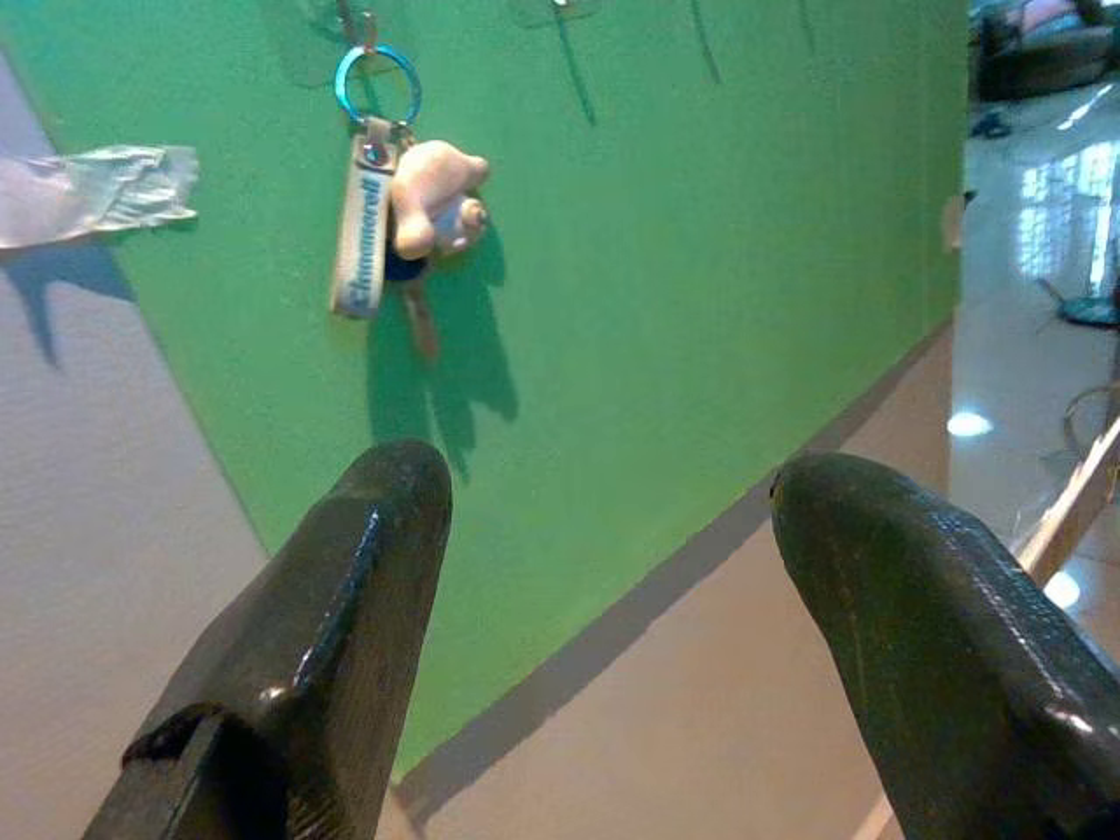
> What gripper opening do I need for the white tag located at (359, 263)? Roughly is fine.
~14 mm
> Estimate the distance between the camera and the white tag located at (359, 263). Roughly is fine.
~235 mm
